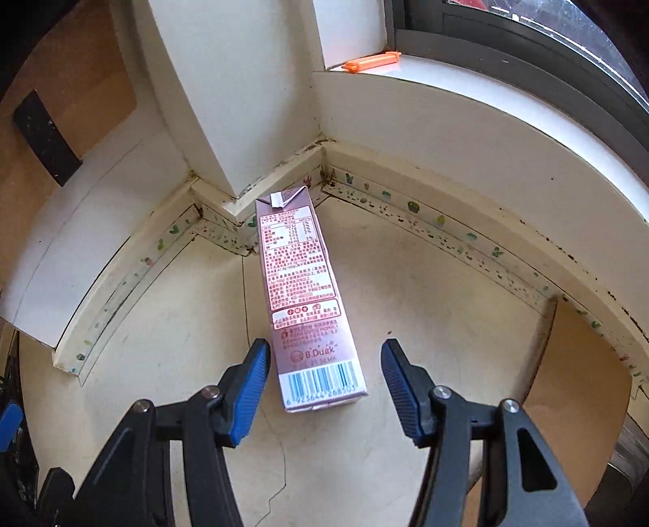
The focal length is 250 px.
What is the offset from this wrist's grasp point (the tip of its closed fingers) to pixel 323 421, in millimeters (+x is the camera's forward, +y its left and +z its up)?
(6, 2, -51)

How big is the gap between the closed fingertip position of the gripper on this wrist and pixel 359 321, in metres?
0.04

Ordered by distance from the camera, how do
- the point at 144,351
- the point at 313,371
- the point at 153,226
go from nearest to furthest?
the point at 313,371 < the point at 144,351 < the point at 153,226

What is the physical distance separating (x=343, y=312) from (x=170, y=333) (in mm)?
156

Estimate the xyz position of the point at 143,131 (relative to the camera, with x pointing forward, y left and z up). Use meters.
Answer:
(0.145, 0.158, 0.128)

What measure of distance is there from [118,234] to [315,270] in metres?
0.21

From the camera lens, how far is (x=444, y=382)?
135 mm

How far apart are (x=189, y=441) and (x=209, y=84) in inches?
7.09

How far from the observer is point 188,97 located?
104mm

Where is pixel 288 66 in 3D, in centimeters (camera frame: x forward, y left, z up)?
(13.6, 2.8, 16.0)

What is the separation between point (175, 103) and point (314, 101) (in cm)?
11.5

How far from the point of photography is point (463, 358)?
14.0 cm

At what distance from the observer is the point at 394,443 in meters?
0.12

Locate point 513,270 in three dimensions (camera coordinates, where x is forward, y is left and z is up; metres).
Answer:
(0.156, -0.149, 0.007)

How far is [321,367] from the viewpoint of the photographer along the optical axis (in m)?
0.10

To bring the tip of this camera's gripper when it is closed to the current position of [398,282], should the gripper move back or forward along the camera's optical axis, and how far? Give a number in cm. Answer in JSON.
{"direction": "forward", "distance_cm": 4.4}

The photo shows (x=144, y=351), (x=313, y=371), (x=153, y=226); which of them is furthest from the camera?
(x=153, y=226)

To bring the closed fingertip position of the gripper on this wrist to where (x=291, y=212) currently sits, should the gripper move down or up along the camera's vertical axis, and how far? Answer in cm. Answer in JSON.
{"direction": "up", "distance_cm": 7.7}

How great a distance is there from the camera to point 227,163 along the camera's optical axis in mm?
158

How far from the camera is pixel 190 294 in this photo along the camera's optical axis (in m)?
0.20

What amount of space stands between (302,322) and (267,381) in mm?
67

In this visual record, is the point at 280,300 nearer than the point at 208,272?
Yes

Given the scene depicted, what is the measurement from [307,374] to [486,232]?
0.520 feet

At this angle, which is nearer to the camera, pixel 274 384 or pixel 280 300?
pixel 280 300

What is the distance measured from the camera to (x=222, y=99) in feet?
0.40

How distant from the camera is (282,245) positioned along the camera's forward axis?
13.6cm

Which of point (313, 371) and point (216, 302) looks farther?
point (216, 302)
